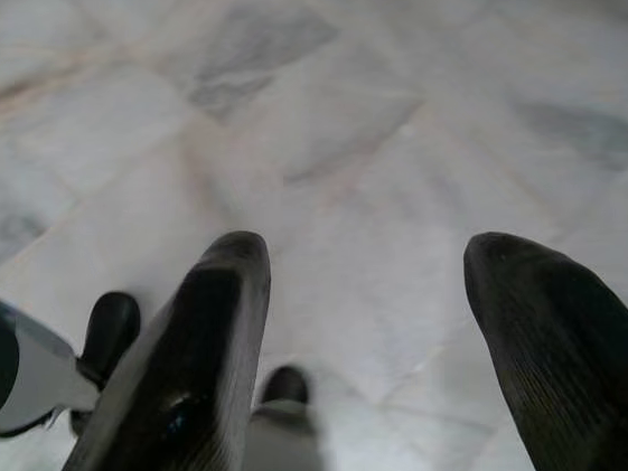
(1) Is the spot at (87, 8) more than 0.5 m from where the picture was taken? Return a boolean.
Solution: true
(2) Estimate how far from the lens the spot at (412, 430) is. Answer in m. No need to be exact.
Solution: 0.60 m
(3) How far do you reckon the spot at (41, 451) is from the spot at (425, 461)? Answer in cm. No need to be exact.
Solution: 52 cm
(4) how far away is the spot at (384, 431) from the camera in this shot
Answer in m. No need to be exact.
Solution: 0.61 m
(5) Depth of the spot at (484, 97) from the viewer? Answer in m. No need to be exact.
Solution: 0.78 m
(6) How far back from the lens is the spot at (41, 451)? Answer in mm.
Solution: 622 mm
